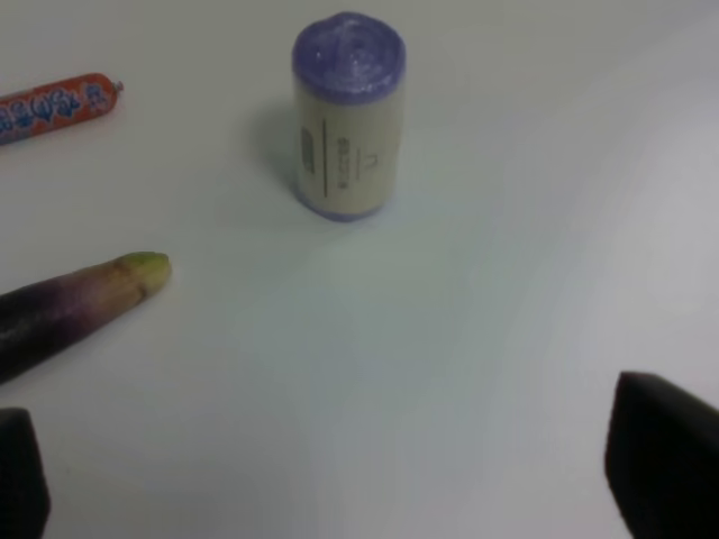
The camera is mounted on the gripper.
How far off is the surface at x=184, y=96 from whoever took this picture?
Approximately 512 mm.
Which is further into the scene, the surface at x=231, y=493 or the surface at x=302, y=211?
The surface at x=302, y=211.
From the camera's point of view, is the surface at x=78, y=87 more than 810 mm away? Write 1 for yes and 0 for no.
0
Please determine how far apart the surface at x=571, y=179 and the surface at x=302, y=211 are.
Approximately 188 mm.
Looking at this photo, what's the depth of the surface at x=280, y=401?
Approximately 388 mm.
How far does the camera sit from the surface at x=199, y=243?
Approximately 444 mm.
